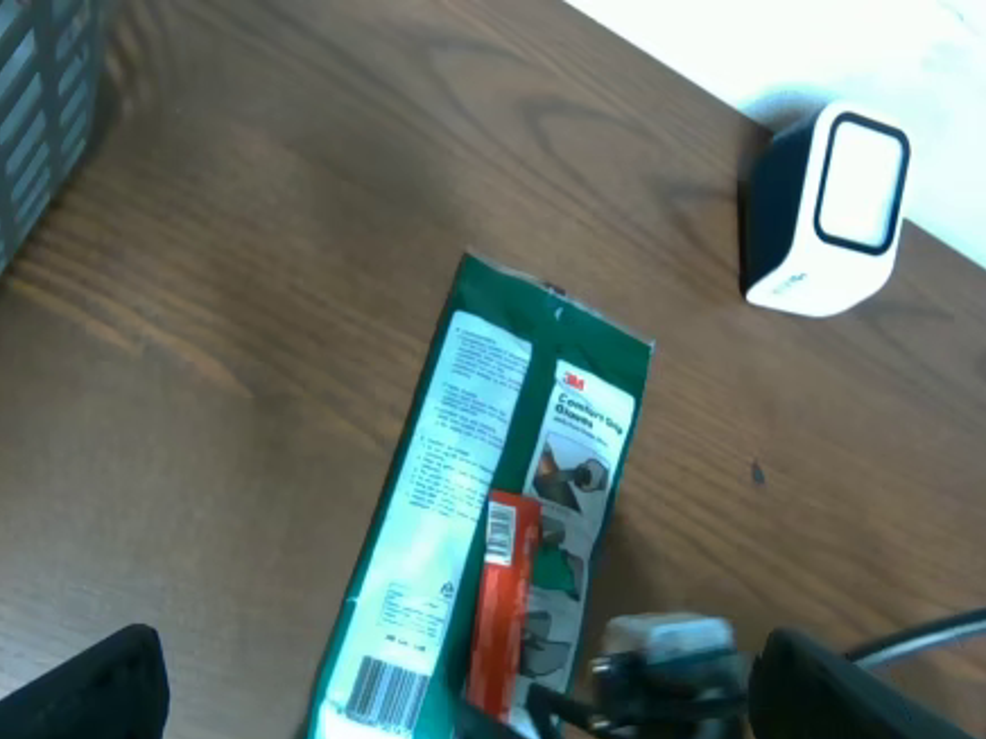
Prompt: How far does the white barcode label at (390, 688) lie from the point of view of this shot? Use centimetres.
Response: 36.7cm

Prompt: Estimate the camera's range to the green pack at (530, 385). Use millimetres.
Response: 430mm

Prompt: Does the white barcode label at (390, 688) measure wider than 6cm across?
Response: no

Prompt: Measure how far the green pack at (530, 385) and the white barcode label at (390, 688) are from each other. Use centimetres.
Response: 18.3cm

